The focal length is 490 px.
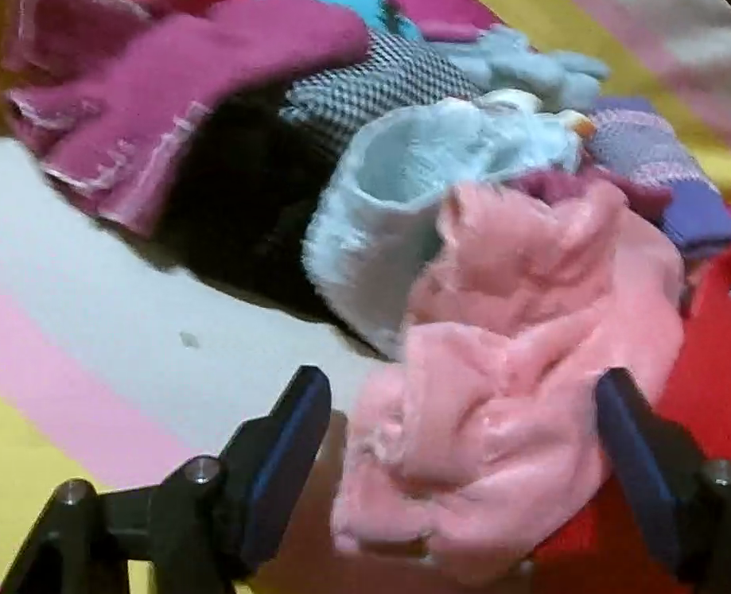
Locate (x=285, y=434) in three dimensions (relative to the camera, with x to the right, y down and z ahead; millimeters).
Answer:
(-16, 27, 95)

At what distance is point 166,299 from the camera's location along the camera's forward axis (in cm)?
14.3

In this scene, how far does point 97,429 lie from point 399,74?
6.31 inches

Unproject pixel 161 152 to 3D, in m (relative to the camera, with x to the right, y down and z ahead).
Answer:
(-0.060, -0.039, 0.130)

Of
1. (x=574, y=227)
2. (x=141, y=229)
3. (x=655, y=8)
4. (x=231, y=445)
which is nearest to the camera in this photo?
(x=231, y=445)

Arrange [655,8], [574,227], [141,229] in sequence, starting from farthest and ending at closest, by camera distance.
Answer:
1. [655,8]
2. [141,229]
3. [574,227]

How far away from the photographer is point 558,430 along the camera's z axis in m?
0.100

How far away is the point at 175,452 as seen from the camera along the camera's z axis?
121 mm

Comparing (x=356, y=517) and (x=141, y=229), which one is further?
(x=141, y=229)

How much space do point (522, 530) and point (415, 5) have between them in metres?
0.299

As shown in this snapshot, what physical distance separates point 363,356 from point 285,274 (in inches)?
1.47

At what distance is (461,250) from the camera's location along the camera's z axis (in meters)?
0.104

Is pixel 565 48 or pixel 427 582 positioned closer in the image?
pixel 427 582

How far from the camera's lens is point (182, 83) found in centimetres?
13.8

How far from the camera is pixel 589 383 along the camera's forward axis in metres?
0.107

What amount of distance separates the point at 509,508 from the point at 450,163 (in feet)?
0.310

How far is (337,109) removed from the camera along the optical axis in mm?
159

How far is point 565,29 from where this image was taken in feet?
0.909

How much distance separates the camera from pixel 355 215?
0.389ft

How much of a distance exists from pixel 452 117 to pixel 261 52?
0.068 m

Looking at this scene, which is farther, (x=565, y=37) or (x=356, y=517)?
(x=565, y=37)

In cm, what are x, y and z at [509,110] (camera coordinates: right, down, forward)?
(4.8, -6.4, 15.7)
